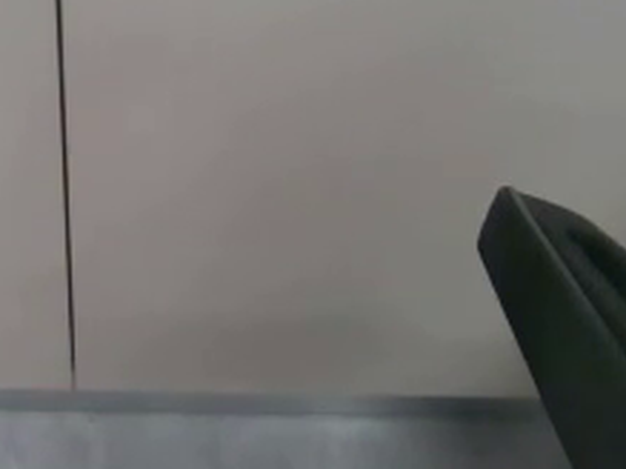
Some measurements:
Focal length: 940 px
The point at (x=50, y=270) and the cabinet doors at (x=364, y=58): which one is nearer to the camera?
The cabinet doors at (x=364, y=58).
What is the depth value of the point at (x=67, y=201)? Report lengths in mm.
About 530 mm.
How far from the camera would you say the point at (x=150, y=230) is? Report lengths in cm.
About 55.7 cm.
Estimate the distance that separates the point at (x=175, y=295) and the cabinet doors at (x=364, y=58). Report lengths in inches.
About 8.0 in.
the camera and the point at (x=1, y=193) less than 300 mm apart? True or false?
False.
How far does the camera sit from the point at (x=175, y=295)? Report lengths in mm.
About 608 mm.
